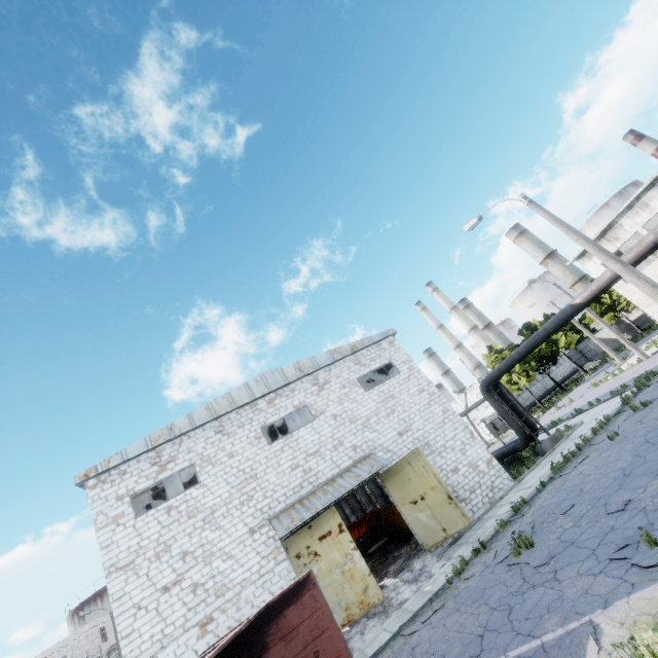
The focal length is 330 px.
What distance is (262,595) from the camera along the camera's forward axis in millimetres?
13586

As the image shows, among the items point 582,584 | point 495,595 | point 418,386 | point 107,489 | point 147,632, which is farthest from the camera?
point 418,386

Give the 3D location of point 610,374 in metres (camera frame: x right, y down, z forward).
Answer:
(26.78, 4.36, 31.33)

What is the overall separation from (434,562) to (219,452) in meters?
11.0

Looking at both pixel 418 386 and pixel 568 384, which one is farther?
pixel 568 384

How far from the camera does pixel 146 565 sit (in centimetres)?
1356

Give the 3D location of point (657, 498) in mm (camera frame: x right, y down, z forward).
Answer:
(7964, 4100, 7977)

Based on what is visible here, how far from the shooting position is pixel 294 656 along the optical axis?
7.65 meters

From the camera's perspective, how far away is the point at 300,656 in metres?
7.66

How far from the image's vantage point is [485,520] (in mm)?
15445

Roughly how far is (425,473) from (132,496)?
13.6m

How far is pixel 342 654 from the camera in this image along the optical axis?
25.4 feet

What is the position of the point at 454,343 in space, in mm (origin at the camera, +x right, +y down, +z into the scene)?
(29405, 3481, 76812)

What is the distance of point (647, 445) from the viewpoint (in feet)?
36.6

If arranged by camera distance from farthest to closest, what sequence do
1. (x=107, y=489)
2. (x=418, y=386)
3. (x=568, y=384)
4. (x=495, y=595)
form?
(x=568, y=384), (x=418, y=386), (x=107, y=489), (x=495, y=595)

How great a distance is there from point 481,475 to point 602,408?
9.61m

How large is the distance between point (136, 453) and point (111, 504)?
2.17 meters

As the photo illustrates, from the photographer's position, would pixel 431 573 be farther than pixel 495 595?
Yes

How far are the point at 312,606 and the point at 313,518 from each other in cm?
763

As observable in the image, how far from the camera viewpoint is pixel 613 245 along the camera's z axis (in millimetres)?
28797

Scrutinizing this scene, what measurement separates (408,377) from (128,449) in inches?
623

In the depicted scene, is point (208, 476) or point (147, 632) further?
point (208, 476)

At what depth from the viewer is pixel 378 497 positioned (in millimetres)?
33438
